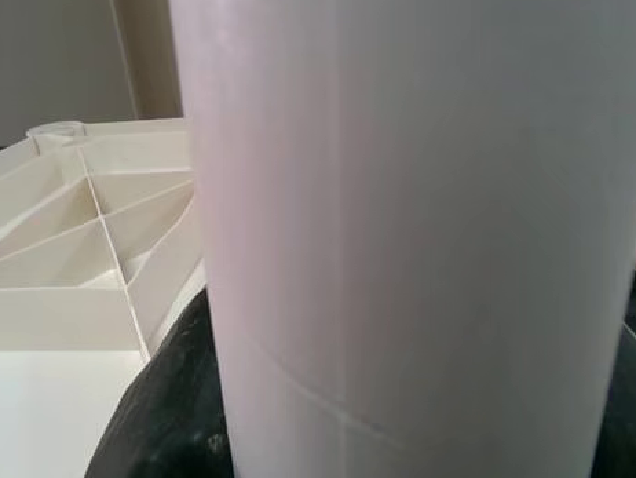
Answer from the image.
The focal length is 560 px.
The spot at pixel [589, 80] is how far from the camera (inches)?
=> ~1.7 inches
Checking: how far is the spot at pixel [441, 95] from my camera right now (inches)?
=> ~1.7 inches
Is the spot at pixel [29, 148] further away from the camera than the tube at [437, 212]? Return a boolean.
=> true
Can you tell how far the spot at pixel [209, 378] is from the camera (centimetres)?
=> ~6.4 centimetres
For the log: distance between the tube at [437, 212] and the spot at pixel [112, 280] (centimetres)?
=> ~26.0 centimetres
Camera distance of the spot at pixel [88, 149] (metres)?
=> ~0.443 metres
